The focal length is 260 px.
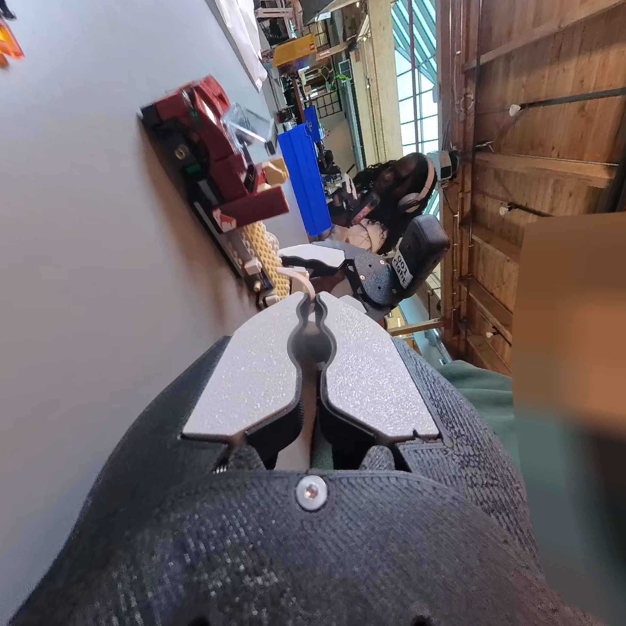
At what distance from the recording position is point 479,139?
172.98 inches

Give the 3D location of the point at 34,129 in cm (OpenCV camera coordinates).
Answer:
(-9.0, -5.9, 8.5)

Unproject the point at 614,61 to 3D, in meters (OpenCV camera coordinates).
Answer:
(2.637, -2.201, 2.295)

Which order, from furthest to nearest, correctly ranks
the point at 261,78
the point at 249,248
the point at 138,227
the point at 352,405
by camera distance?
the point at 261,78
the point at 249,248
the point at 138,227
the point at 352,405

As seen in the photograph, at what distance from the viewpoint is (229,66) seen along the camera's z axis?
33.0 cm

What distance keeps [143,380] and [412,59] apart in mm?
6899

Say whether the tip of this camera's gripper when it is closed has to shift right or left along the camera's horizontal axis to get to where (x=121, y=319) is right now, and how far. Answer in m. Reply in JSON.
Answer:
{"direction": "left", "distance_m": 0.073}

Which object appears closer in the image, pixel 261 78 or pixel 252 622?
pixel 252 622

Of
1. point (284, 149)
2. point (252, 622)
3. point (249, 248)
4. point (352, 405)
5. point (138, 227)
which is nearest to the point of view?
point (252, 622)

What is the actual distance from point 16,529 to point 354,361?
0.093m

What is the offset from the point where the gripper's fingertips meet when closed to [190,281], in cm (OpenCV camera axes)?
(-6.9, -0.9, 0.5)

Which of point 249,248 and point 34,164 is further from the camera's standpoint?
point 249,248

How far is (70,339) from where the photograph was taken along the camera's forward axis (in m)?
0.081

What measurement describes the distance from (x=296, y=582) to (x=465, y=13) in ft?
19.796

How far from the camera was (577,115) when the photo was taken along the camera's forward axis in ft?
8.935

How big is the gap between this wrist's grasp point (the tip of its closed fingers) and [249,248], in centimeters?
9.1

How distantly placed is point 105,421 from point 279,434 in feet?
0.200

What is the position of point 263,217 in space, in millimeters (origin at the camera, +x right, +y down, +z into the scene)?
(-34, -64, 177)

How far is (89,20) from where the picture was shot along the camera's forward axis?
0.392 feet

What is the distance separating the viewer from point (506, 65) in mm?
3511

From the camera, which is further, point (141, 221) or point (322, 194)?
point (322, 194)

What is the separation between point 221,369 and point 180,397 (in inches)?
0.54

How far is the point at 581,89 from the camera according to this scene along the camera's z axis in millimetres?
2631

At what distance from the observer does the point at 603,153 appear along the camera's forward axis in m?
2.549

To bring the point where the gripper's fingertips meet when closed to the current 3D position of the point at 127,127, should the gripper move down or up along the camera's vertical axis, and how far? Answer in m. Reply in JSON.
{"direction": "up", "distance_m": 0.081}

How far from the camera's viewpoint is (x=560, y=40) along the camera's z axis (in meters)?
2.716

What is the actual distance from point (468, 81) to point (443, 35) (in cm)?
73.6
